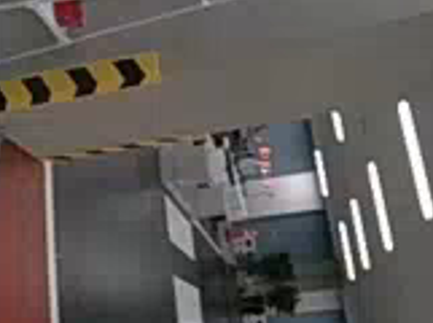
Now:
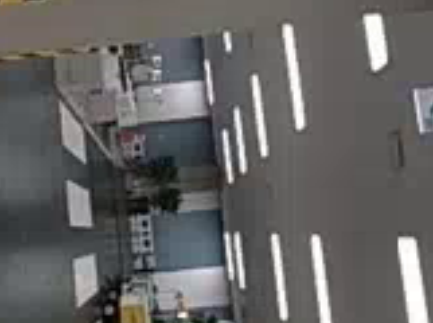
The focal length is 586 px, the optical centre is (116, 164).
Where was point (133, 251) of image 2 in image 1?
out of view
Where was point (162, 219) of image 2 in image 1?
[279, 320]
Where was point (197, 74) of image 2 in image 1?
[308, 164]
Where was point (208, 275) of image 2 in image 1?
out of view
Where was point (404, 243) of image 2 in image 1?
out of view
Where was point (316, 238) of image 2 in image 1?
out of view
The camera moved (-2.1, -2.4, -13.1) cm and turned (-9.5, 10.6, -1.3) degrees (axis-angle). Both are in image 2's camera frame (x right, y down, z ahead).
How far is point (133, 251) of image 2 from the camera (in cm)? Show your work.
Match in image 1: out of view, so can't triangulate
Estimated depth: about 1282.6 cm
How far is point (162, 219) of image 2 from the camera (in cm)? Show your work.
Match in image 1: (279, 320)
Lens distortion: small
Corrected for the turn = (279, 320) rotated by (9.5, -10.6, 1.3) degrees = (161, 218)
Disparity in x = 161 - 162 = -1 px, too small to triangulate
Estimated depth: about 1286.8 cm
